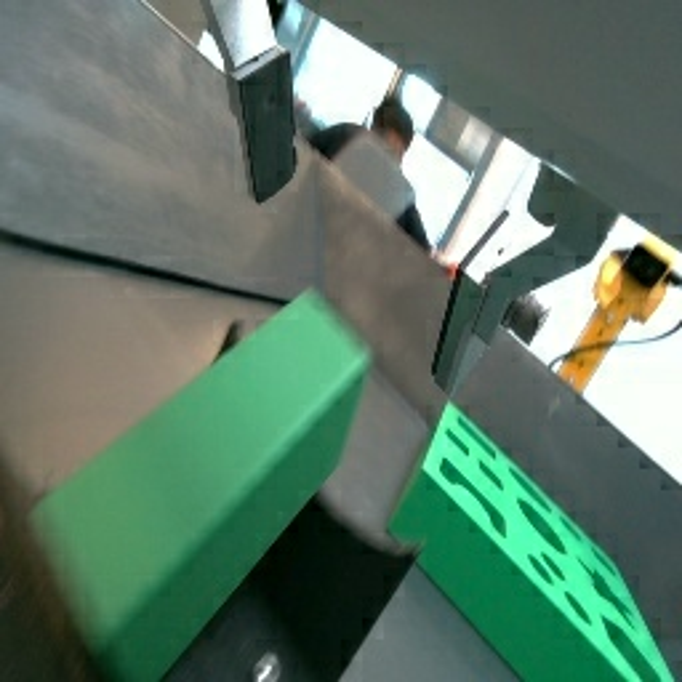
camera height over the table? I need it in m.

Approx. 0.149 m

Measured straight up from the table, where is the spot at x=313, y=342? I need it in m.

Approx. 0.107 m

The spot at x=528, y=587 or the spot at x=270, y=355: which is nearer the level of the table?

The spot at x=528, y=587

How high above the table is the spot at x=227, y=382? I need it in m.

Approx. 0.088 m

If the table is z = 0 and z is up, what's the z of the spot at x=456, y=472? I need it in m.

Approx. 0.047 m

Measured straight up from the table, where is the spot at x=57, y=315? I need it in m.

Approx. 0.000 m

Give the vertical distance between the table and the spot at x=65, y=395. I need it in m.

Approx. 0.000 m

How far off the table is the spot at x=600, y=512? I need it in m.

Approx. 0.071 m

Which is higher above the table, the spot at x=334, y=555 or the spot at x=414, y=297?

The spot at x=414, y=297

